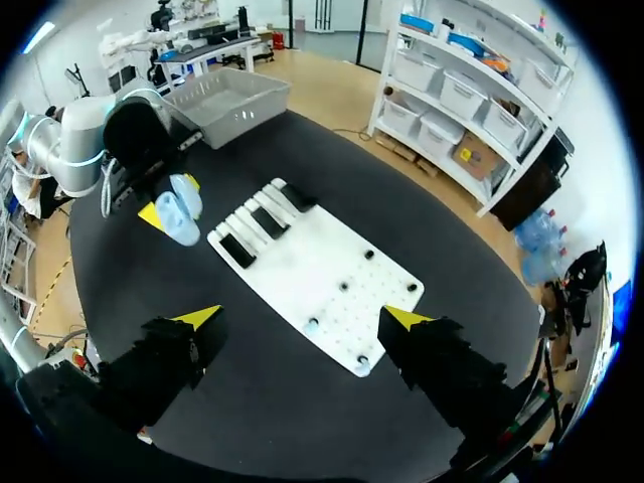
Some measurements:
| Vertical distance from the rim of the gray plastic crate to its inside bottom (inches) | 3.1 |
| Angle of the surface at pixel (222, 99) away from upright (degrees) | 87 |
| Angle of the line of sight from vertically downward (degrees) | 26 |
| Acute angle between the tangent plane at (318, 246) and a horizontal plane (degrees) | 1 |
